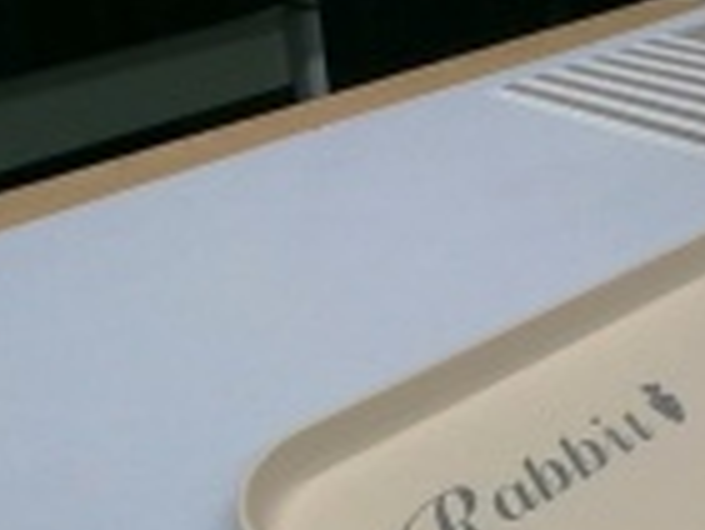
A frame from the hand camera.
- Distance from point (262, 407) to point (667, 252) in inches?
- That's roughly 5.8 in.
- Using depth, how far is point (482, 167) from point (492, 452) in inches?
- ~8.7 in
- Who is nearer to the camera, point (167, 497) or point (667, 252)?
- Pretty sure it's point (167, 497).
- Estimate how far from the lens point (262, 407) is. Give it in inches.
- I'd estimate 13.3 in.
- Depth-wise, point (627, 227) or point (492, 452): which comes first?
- Point (492, 452) is the nearer one.
